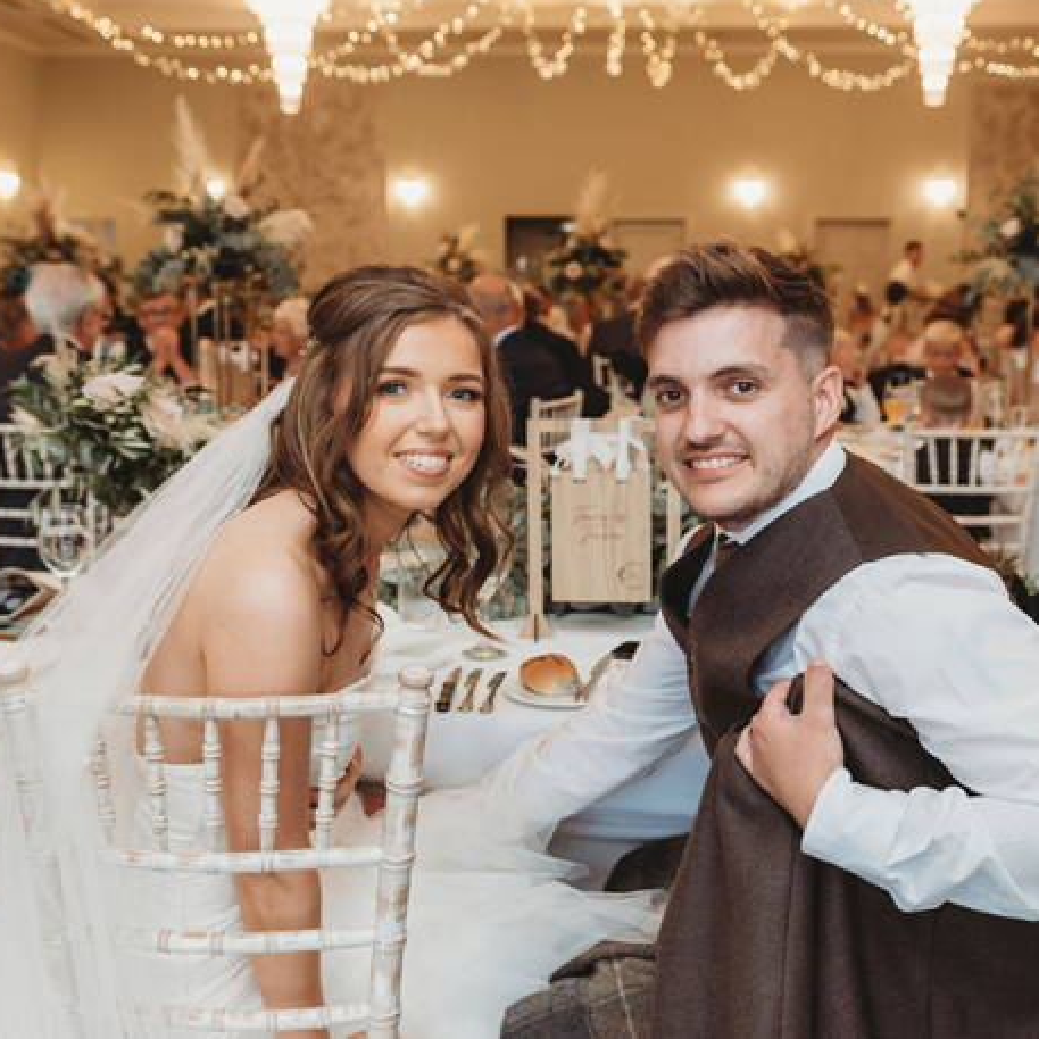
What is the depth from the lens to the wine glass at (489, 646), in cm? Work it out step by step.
Edge pixels: (490, 579), (500, 659)
Physical size parallel to the image plane: about 14.5 cm
Size in the image = sqrt((500 - 490)^2 + (659 - 579)^2) = 81 px
Focal length: about 1260 px
Distance = focal length * physical size / size in the image = 1260 * 14.5 / 81 = 225.6 cm
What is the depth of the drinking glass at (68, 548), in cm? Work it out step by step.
Edge pixels: (64, 503), (64, 583)
Physical size parallel to the image plane: about 15.2 cm
Size in the image = 583 - 503 = 80 px
Distance = focal length * physical size / size in the image = 1260 * 15.2 / 80 = 239.4 cm
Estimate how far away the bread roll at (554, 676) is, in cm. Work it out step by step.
Edge pixels: (519, 676), (579, 677)
Physical size parallel to the image plane: about 9.9 cm
Size in the image = sqrt((579 - 519)^2 + (677 - 676)^2) = 60 px
Distance = focal length * physical size / size in the image = 1260 * 9.9 / 60 = 207.9 cm
